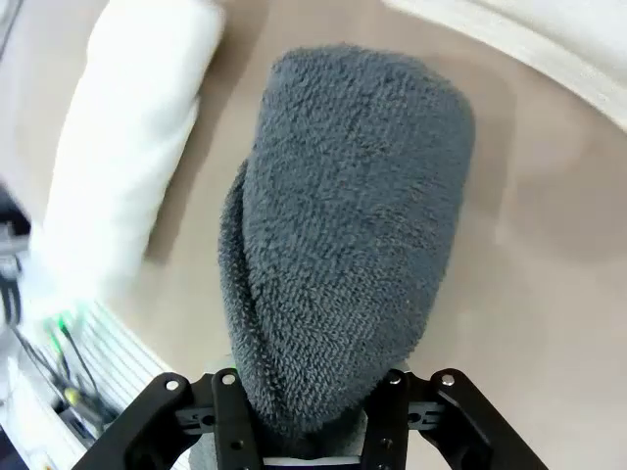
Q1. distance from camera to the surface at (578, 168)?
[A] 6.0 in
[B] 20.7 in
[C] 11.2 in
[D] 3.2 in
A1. A

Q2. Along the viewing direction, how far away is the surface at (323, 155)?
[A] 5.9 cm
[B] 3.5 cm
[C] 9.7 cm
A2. C

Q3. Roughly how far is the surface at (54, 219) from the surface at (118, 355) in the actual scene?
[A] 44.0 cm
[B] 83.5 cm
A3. A

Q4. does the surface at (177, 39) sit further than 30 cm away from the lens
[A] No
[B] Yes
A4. A

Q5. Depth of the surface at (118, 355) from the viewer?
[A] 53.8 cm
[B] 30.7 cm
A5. A

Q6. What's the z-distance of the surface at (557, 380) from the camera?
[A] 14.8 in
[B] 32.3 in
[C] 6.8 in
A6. C

